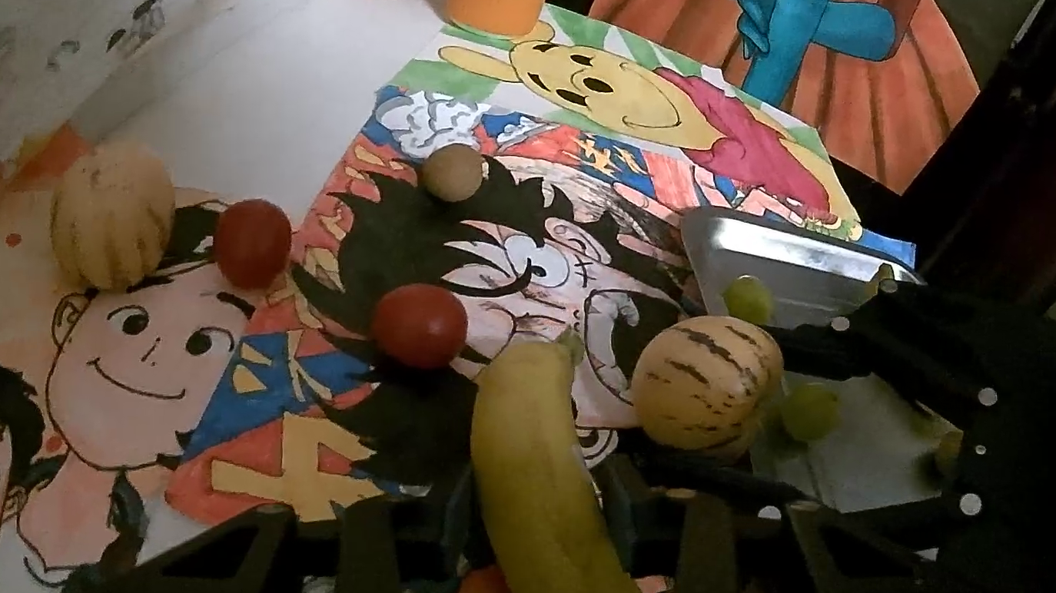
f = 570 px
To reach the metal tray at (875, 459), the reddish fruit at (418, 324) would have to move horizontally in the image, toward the right.
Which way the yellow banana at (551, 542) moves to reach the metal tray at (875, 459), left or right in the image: right.
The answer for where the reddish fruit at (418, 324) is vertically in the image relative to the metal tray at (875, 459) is up.
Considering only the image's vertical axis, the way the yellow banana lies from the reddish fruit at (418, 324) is down.
